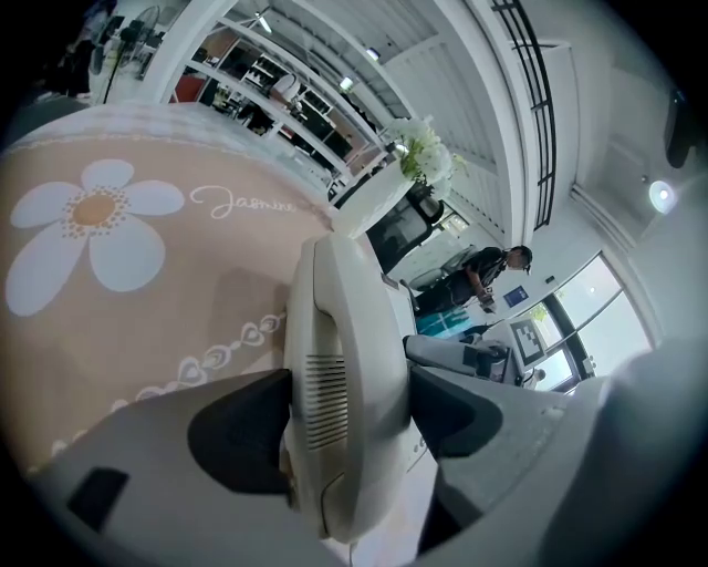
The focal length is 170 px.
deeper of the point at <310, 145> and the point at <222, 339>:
The point at <310, 145>.
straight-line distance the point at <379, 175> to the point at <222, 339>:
0.32 m.
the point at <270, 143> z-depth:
1.38 m.
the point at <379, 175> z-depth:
0.27 m.
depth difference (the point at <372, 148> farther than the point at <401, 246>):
0.47 m.
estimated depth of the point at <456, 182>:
3.29 m.
